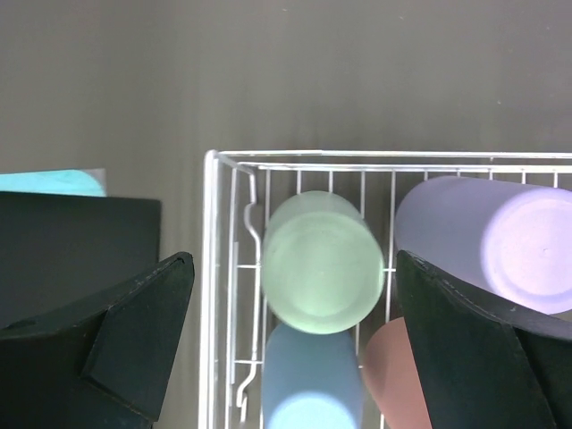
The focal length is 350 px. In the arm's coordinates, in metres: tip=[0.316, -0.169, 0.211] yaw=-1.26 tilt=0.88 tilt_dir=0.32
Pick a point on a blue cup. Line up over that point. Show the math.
Blue cup: pixel (313, 386)
Going straight down, the gripper lands at: (294, 255)
Offset right in the picture ~ 0.009 m
Offset up in the picture ~ -0.079 m
Picture right, in the arm's axes = (cos(yaw), sin(yaw)) = (cos(-1.26), sin(-1.26)) = (0.306, -0.952)
Picture up, in the arm's axes = (-sin(yaw), cos(yaw)) = (0.952, 0.306)
Move = offset right * picture right + offset up * picture up = 0.009 * (0.306, -0.952) + (-0.079) * (0.952, 0.306) = (-0.072, -0.033) m
Target = tip + move = (0.316, -0.169) + (-0.072, -0.033) = (0.244, -0.202) m
Distance to move = sqrt((-0.072)**2 + (-0.033)**2) = 0.079 m
Lined up already (within 0.02 m)? 0.079 >= 0.02, so no
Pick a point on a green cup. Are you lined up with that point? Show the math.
Green cup: pixel (323, 258)
Going straight down, the gripper lands at: (294, 255)
Offset right in the picture ~ 0.013 m
Offset up in the picture ~ -0.001 m
Picture right, in the arm's axes = (cos(yaw), sin(yaw)) = (cos(-1.26), sin(-1.26)) = (0.306, -0.952)
Picture up, in the arm's axes = (-sin(yaw), cos(yaw)) = (0.952, 0.306)
Move = offset right * picture right + offset up * picture up = 0.013 * (0.306, -0.952) + (-0.001) * (0.952, 0.306) = (0.003, -0.013) m
Target = tip + move = (0.316, -0.169) + (0.003, -0.013) = (0.319, -0.182) m
Distance to move = sqrt(0.003**2 + (-0.013)**2) = 0.013 m
Lined up (within 0.02 m)? 0.013 < 0.02, so yes
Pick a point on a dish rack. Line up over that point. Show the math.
Dish rack: pixel (247, 182)
Going straight down, the gripper lands at: (294, 255)
Offset right in the picture ~ -0.051 m
Offset up in the picture ~ 0.052 m
Picture right, in the arm's axes = (cos(yaw), sin(yaw)) = (cos(-1.26), sin(-1.26)) = (0.306, -0.952)
Picture up, in the arm's axes = (-sin(yaw), cos(yaw)) = (0.952, 0.306)
Move = offset right * picture right + offset up * picture up = -0.051 * (0.306, -0.952) + 0.052 * (0.952, 0.306) = (0.034, 0.064) m
Target = tip + move = (0.316, -0.169) + (0.034, 0.064) = (0.350, -0.105) m
Distance to move = sqrt(0.034**2 + 0.064**2) = 0.072 m
Lined up already (within 0.02 m)? 0.072 >= 0.02, so no
